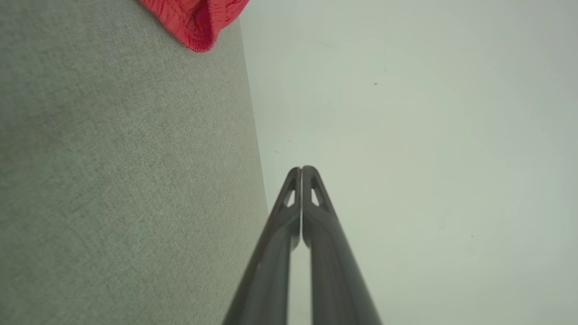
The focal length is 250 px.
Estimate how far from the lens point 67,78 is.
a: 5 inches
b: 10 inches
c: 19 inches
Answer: a
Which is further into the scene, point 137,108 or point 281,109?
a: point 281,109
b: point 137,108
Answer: a
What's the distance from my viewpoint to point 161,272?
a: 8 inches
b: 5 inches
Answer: a
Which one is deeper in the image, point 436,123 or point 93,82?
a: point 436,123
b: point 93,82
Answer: a
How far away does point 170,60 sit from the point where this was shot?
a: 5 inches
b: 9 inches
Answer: b
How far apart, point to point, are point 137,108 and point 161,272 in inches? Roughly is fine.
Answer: 5 inches
